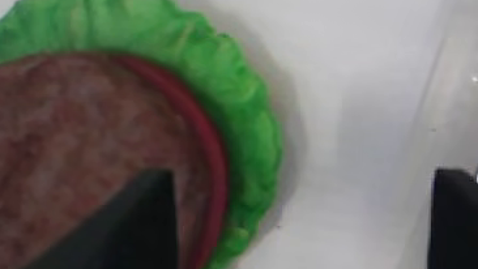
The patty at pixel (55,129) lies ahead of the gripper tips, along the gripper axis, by seven centimetres.
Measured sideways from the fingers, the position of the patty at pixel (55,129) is seven centimetres left.
